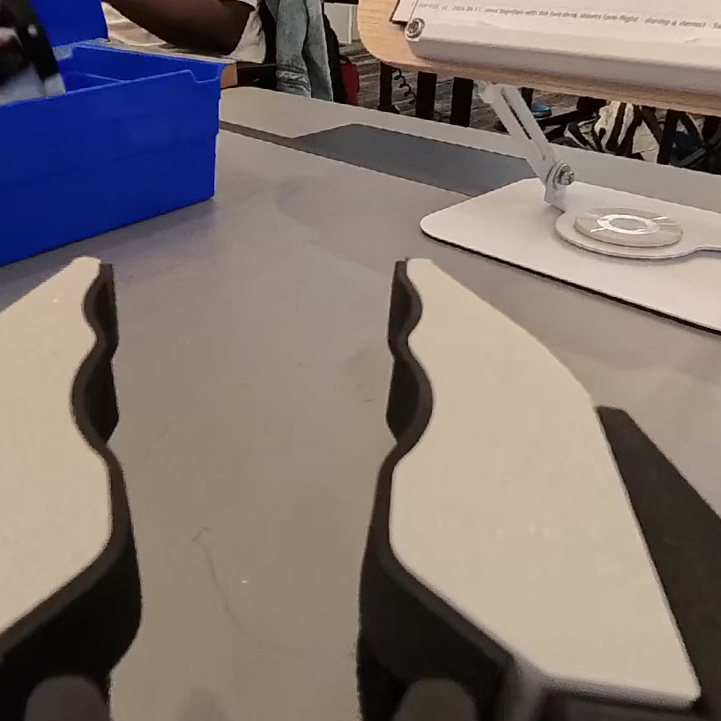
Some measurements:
Camera-to-surface at <440, 129> range in cm? Answer: 75 cm
The grey table located at <329, 222> — depth in cm? Answer: 51 cm
From the camera, how far is the surface at <415, 18> in cm? Answer: 40 cm
Camera-to-surface at <584, 102> range in cm? Answer: 297 cm
What's the depth to the surface at <76, 391> in cm? Answer: 9 cm
